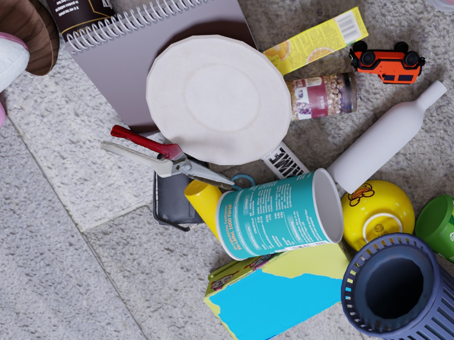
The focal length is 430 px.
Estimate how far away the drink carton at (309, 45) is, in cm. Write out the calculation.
Opposite edges: (271, 62), (362, 20)
Actual span parallel to the image plane ≈ 13.4 cm
Span in the image = √((362 - 271)² + (62 - 20)²) = 100 px
Distance from the camera = focal length · actual span / span in the image = 430 · 13.4 / 100 = 57.6 cm
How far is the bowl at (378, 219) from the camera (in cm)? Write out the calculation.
Opposite edges: (343, 216), (415, 216)
Actual span parallel to the image plane ≈ 10.7 cm
Span in the image = 415 - 343 = 72 px
Distance from the camera = focal length · actual span / span in the image = 430 · 10.7 / 72 = 63.9 cm
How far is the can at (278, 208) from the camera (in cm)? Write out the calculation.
Opposite edges: (215, 225), (340, 203)
Actual span parallel to the image plane ≈ 17.2 cm
Span in the image = √((340 - 215)² + (225 - 203)²) = 127 px
Distance from the camera = focal length · actual span / span in the image = 430 · 17.2 / 127 = 58.2 cm
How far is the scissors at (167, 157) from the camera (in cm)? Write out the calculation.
Opposite edges: (103, 141), (234, 185)
Actual span parallel to the image plane ≈ 18.7 cm
Span in the image = √((234 - 103)² + (185 - 141)²) = 138 px
Distance from the camera = focal length · actual span / span in the image = 430 · 18.7 / 138 = 58.3 cm
